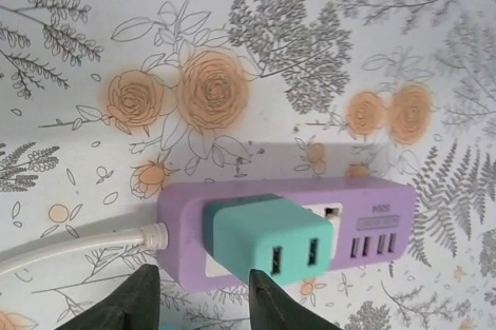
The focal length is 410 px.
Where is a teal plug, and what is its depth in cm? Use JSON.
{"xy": [268, 233], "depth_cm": 15.9}
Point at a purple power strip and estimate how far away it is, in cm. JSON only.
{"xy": [378, 207], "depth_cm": 24.3}
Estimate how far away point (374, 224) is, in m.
0.245
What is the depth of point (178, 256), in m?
0.196
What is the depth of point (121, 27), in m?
0.185
